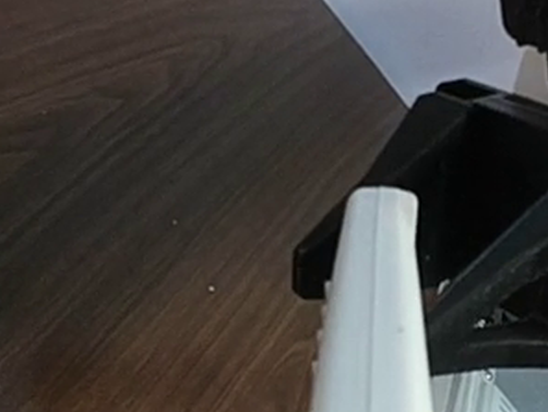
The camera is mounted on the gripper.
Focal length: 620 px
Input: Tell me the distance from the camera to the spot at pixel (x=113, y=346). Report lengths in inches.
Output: about 11.0 in
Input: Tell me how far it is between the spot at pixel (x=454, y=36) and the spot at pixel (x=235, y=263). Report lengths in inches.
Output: about 18.4 in
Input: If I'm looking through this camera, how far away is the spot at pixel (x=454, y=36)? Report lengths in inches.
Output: about 27.3 in
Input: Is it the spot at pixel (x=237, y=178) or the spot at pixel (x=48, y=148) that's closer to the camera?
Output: the spot at pixel (x=48, y=148)
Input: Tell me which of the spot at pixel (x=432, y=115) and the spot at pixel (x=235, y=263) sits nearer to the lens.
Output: the spot at pixel (x=432, y=115)
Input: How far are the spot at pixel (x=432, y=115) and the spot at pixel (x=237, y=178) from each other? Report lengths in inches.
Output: about 9.3 in
